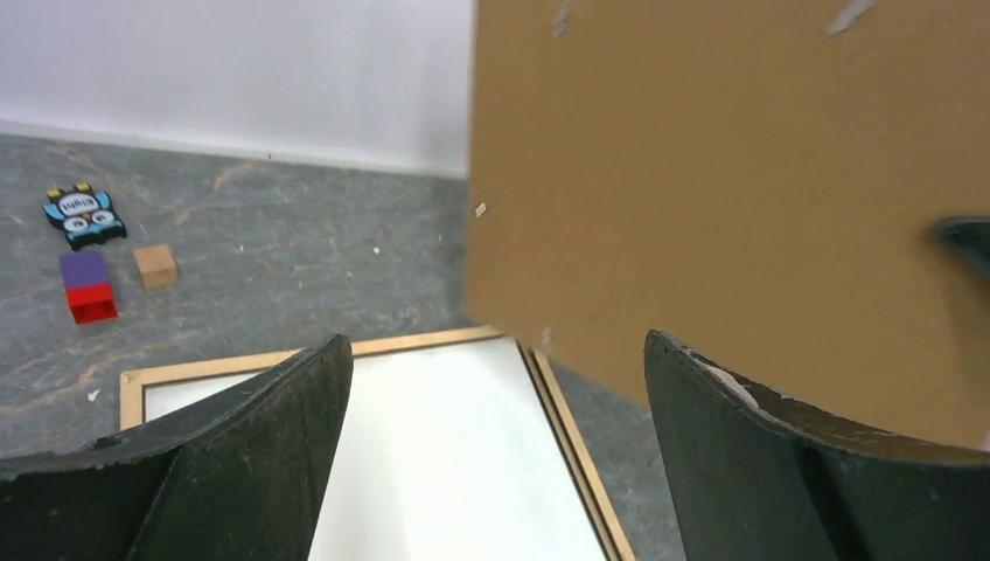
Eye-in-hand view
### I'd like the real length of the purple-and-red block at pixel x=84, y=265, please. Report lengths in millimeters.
66 millimeters

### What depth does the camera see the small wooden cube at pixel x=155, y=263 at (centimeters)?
49.7 centimeters

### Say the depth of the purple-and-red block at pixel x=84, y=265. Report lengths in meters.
0.464 meters

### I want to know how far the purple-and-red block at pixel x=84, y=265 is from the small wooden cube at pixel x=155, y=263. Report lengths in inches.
2.2 inches

